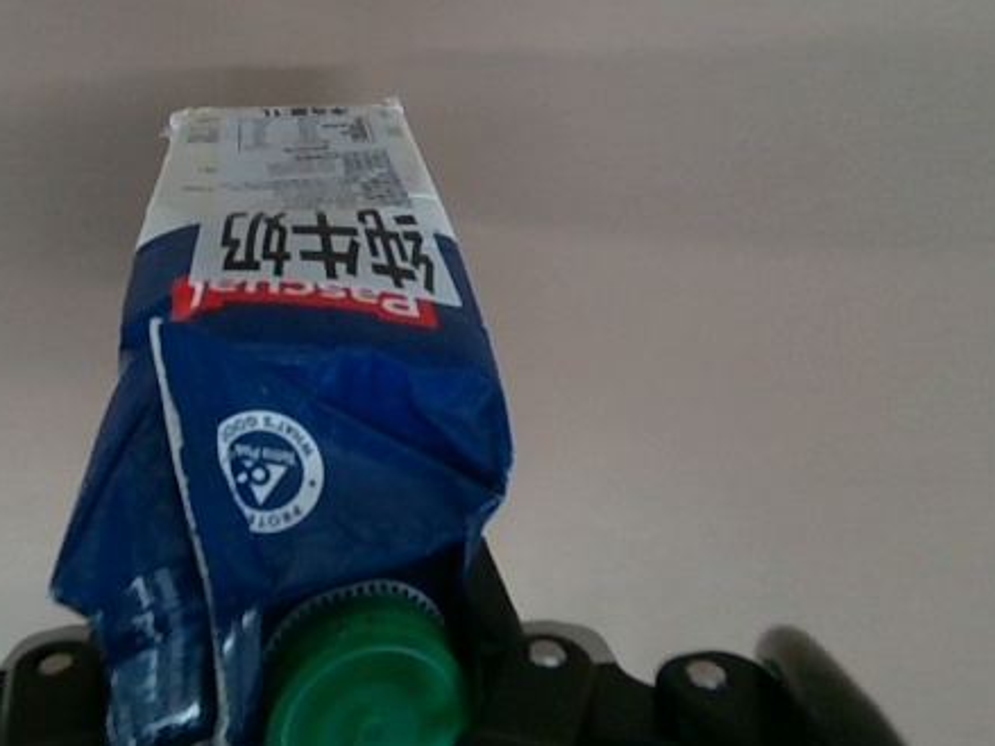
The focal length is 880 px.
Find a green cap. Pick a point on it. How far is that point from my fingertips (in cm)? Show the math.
Where the fingertips would meet: at (319, 574), depth ≈ 16.4 cm
Green cap: at (366, 706), depth ≈ 11.4 cm
Ahead = object depth − fingertip depth = 11.4 − 16.4 = -5.0 cm
Right of the fingertips ≈ 0.9 cm
Down from the fingertips ≈ -0.1 cm
Straight-line distance = √(ahead² + right² + down²) = √((-5.0)² + 0.9² + (-0.1)²) = 5.1 cm
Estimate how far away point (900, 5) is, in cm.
33.6
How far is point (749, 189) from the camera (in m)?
0.378
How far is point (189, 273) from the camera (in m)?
0.163
